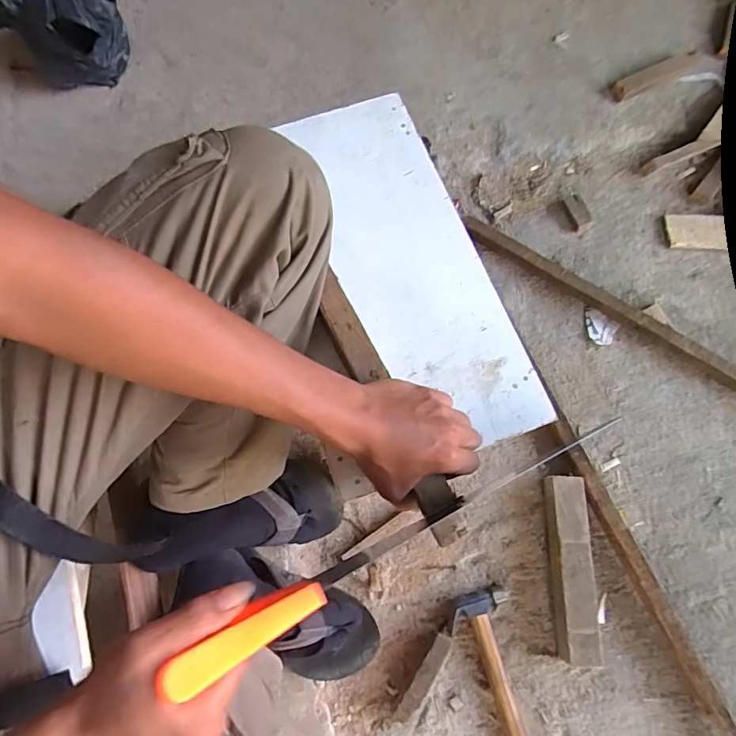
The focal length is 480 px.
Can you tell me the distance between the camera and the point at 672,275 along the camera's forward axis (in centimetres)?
81.7

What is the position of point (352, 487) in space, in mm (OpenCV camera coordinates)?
(-15, 113, 455)

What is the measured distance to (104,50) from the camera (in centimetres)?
80.4

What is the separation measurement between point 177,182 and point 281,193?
70 mm

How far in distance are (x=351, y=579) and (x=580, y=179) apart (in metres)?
0.781

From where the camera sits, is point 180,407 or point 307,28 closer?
point 180,407

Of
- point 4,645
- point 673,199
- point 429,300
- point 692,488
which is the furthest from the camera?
point 673,199

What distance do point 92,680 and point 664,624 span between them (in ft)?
2.216

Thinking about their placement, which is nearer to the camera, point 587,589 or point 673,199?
point 587,589

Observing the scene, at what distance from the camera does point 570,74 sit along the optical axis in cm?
89.0

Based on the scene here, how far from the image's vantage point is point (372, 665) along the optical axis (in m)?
0.647

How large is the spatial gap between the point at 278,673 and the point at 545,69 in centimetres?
106.6

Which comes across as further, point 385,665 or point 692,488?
point 692,488

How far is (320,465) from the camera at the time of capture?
70.4 centimetres

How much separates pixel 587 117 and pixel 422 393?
2.431ft

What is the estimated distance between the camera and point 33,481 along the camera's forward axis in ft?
1.167

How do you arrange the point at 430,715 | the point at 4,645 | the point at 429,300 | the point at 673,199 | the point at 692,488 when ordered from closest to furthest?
1. the point at 4,645
2. the point at 429,300
3. the point at 430,715
4. the point at 692,488
5. the point at 673,199

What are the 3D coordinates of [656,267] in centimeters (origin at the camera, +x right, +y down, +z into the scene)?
(49.3, -17.1, 82.2)

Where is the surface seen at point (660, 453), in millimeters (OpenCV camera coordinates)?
(443, 130, 728)

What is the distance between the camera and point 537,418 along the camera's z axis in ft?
1.555

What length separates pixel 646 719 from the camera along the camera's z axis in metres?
0.628

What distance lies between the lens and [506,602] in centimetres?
67.7

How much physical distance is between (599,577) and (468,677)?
0.229 metres
